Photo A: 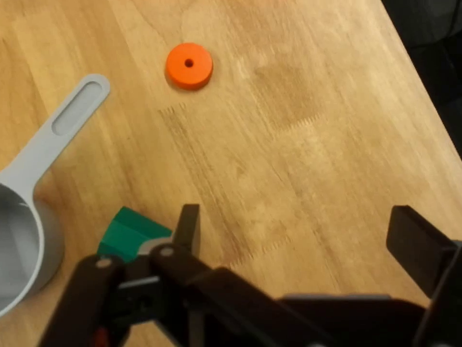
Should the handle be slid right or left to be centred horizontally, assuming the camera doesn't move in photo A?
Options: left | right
right

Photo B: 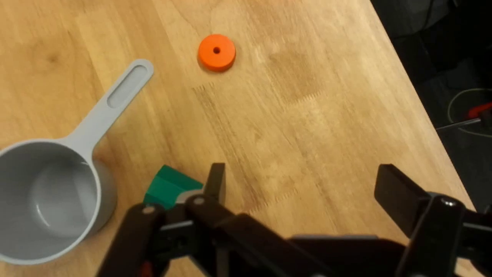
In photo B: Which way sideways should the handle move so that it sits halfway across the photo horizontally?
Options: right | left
right

